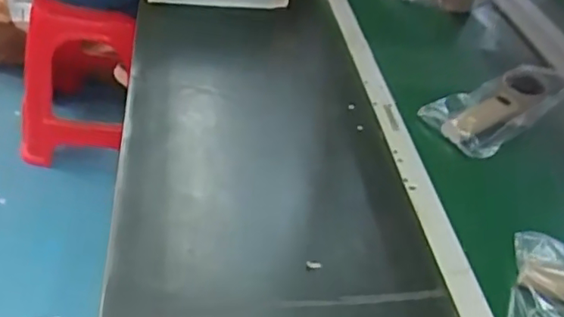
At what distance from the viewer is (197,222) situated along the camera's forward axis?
0.604 m

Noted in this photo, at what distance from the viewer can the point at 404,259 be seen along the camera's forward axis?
1.881 ft

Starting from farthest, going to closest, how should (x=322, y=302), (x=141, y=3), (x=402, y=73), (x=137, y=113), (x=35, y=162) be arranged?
1. (x=35, y=162)
2. (x=141, y=3)
3. (x=402, y=73)
4. (x=137, y=113)
5. (x=322, y=302)

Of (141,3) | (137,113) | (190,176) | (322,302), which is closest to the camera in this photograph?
(322,302)

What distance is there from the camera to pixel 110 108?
6.103 feet

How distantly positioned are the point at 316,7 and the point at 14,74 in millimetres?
1249

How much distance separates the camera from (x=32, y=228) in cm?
147.9

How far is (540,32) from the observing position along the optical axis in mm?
1373

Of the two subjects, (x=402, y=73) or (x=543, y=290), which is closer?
(x=543, y=290)

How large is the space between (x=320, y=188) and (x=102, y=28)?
36.32 inches

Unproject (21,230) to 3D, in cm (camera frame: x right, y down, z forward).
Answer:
(-62.9, 17.4, 147.9)

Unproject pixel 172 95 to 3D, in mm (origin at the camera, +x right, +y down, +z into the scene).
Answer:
(-135, -77, 751)

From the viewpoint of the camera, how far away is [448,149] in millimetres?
763

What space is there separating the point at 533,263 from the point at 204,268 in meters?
0.304

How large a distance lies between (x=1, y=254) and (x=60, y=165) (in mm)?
320

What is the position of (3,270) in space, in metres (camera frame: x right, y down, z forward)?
(-0.654, 0.263, 1.439)

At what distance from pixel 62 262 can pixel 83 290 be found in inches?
4.47

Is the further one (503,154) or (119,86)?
(119,86)

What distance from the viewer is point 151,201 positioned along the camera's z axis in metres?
0.607

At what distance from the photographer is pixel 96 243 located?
4.579 ft

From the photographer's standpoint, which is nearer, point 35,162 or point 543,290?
point 543,290

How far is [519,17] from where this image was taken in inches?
51.20

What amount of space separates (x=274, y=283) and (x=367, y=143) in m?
0.241
